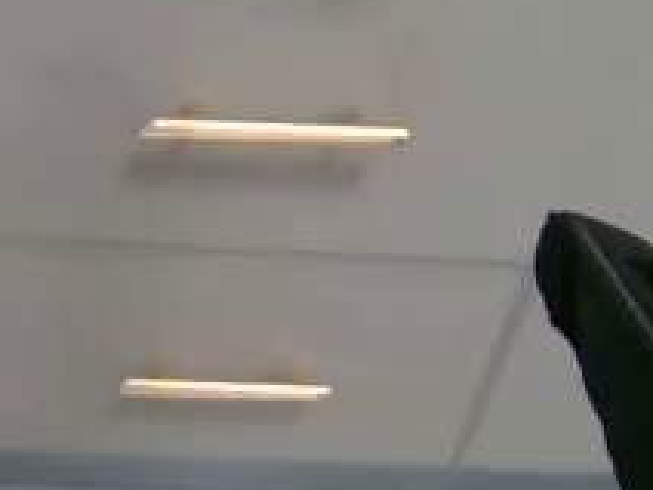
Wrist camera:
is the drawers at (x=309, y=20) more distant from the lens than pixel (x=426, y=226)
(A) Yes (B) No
B
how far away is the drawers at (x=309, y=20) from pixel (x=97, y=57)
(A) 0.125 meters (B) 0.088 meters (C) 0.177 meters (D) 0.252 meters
A
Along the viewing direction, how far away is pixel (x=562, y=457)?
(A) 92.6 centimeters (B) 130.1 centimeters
A
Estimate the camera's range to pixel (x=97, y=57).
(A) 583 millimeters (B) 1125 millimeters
A
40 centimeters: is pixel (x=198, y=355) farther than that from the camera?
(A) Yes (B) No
A
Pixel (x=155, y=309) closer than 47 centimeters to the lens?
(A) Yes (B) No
B
